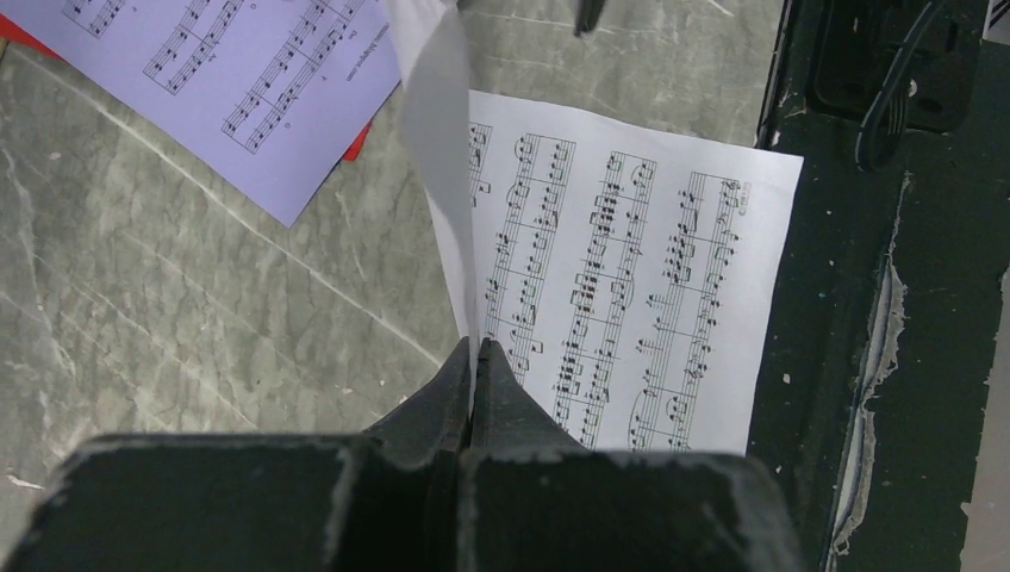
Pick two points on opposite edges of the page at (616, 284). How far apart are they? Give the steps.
Physical span ≈ 14.0 cm
Endpoints: (476, 257), (767, 314)
Span in the image = √((767 − 476)² + (314 − 257)²) = 297 px
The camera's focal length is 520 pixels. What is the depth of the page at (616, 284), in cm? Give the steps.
Depth = focal length × physical span ÷ span in the image = 520 × 14.0 ÷ 297 = 24.5 cm
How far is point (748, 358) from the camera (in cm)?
23.9
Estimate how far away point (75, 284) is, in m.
0.259
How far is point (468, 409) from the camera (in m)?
0.094
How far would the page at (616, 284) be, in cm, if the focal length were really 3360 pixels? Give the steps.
Depth = focal length × physical span ÷ span in the image = 3360 × 14.0 ÷ 297 = 158.4 cm
